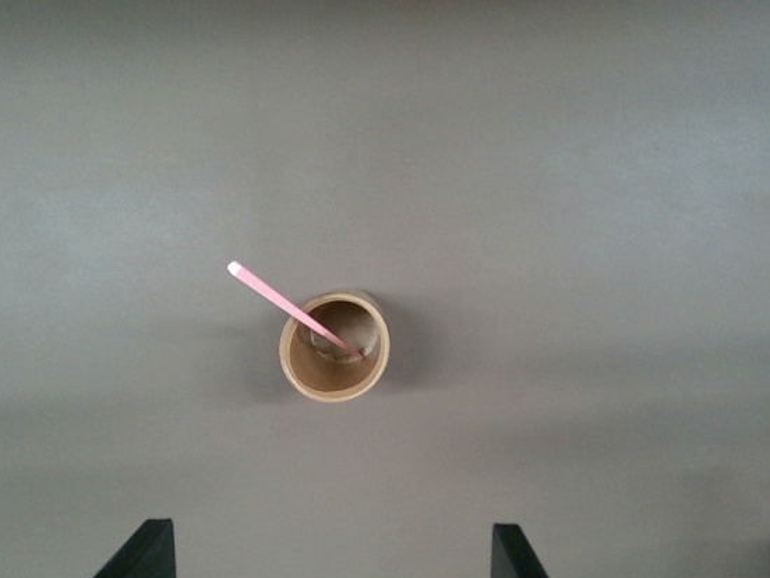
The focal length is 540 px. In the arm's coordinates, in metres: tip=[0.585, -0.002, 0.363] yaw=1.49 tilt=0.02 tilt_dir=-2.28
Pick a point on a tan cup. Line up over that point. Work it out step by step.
Tan cup: pixel (331, 376)
Where the gripper would land: (362, 384)
Gap right in the image ≈ -0.028 m
Gap up in the image ≈ -0.004 m
Image right, in the arm's axes = (cos(yaw), sin(yaw)) = (cos(1.49), sin(1.49)) = (0.081, 0.997)
Image up, in the arm's axes = (-sin(yaw), cos(yaw)) = (-0.997, 0.081)
Move = gap right × image right + gap up × image up = -0.028 × (0.081, 0.997) + (-0.004) × (-0.997, 0.081) = (0.002, -0.028) m
Target = tip + move = (0.585, -0.002) + (0.002, -0.028) = (0.587, -0.030) m
Length of the move = √(0.002² + (-0.028)²) = 0.028 m
Lined up to begin with (within 0.02 m)? 0.028 ≥ 0.02, so no
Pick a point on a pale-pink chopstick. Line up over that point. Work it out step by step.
Pale-pink chopstick: pixel (303, 314)
Where the gripper would land: (362, 384)
Gap right in the image ≈ -0.040 m
Gap up in the image ≈ 0.053 m
Image right, in the arm's axes = (cos(yaw), sin(yaw)) = (cos(1.49), sin(1.49)) = (0.081, 0.997)
Image up, in the arm's axes = (-sin(yaw), cos(yaw)) = (-0.997, 0.081)
Move = gap right × image right + gap up × image up = -0.040 × (0.081, 0.997) + 0.053 × (-0.997, 0.081) = (-0.056, -0.036) m
Target = tip + move = (0.585, -0.002) + (-0.056, -0.036) = (0.529, -0.038) m
Length of the move = √((-0.056)² + (-0.036)²) = 0.067 m
Lined up to begin with (within 0.02 m)? 0.067 ≥ 0.02, so no
